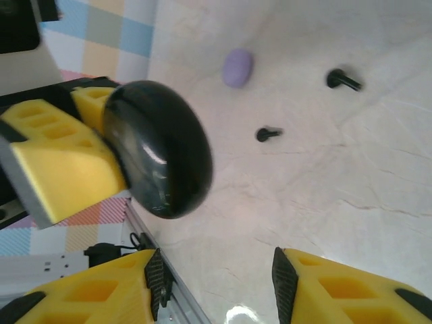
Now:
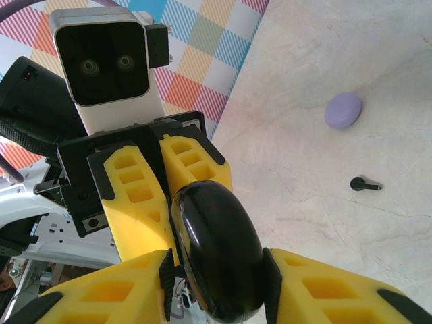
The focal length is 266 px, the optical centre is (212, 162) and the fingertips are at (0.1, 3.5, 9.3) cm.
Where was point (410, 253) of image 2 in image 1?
[315, 186]
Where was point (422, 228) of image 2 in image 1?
[319, 159]
